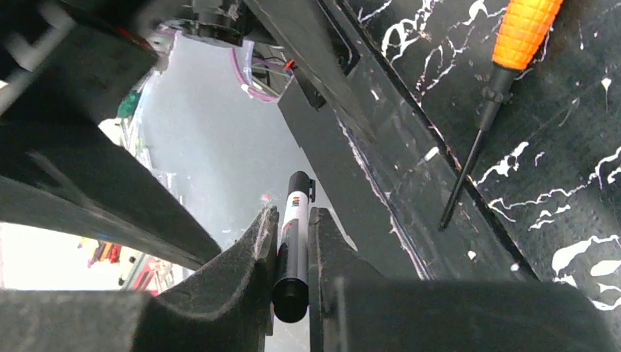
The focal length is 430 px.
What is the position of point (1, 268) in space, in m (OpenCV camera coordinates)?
(-1.379, 0.412, 1.951)

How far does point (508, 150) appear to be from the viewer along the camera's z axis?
0.271 metres

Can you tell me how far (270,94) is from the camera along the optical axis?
0.480 m

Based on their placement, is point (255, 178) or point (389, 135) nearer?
point (389, 135)

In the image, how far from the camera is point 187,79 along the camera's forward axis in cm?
65.7

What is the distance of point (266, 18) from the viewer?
0.115m

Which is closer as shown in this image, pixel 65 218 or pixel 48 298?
pixel 48 298

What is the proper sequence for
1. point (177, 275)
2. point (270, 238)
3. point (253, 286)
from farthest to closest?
point (177, 275), point (270, 238), point (253, 286)

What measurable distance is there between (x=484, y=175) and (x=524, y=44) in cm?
8.5

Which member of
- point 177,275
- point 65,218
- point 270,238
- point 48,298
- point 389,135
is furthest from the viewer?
point 177,275

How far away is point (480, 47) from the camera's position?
285 millimetres

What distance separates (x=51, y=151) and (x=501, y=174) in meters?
0.246

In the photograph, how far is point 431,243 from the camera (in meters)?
0.318

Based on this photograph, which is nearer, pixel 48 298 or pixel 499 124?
pixel 48 298

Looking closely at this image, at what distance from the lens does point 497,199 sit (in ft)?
0.908

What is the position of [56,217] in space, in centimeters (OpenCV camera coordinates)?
(-7.5, 1.2, 12.8)

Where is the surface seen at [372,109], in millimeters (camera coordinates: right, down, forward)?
(53, -57, 367)

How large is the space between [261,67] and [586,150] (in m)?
0.352

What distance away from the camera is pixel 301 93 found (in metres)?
0.437

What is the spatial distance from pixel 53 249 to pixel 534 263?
231.9cm

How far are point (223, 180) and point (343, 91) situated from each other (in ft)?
1.480

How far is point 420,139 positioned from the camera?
0.327 meters

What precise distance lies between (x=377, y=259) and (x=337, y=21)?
218 mm
